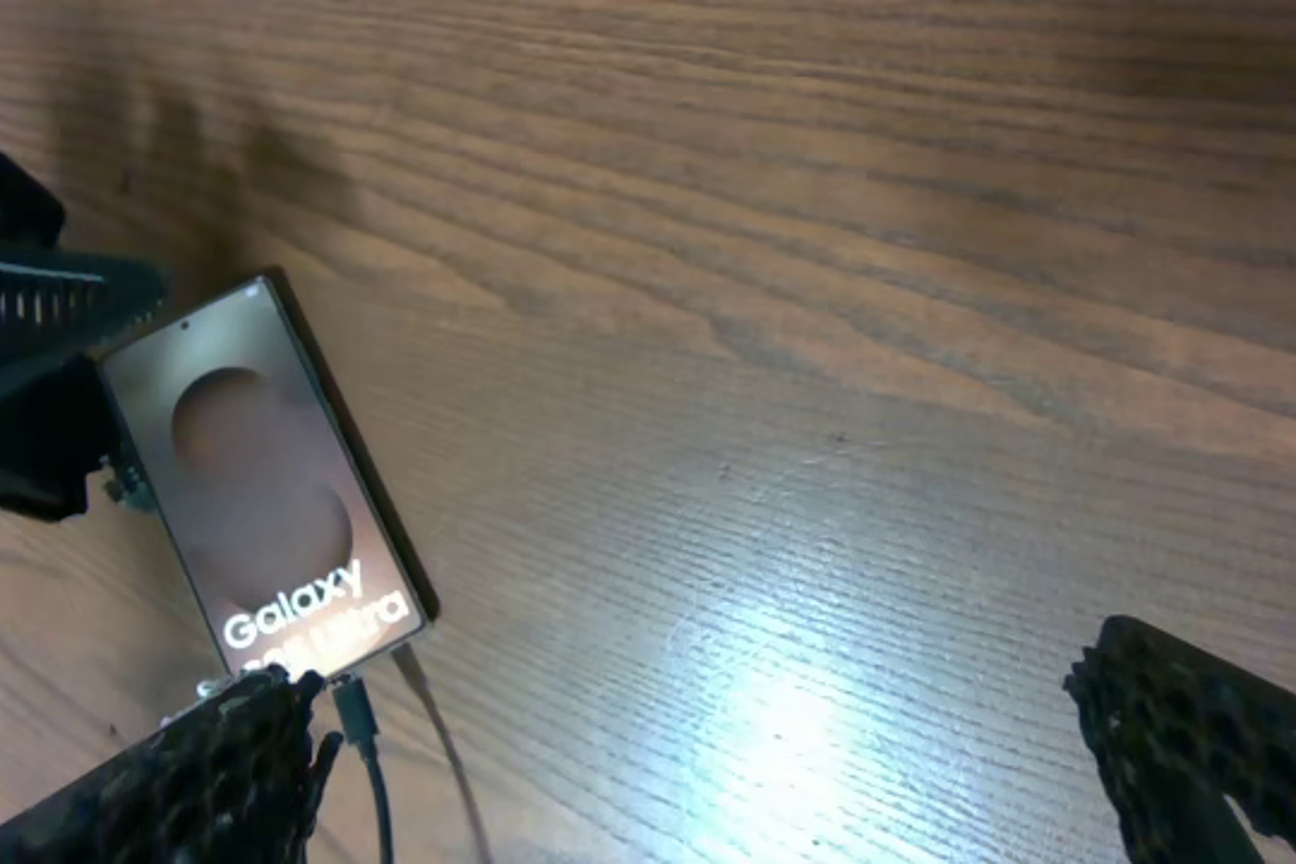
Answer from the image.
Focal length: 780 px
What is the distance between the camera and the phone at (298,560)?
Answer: approx. 31 centimeters
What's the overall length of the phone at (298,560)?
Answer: approx. 16 centimeters
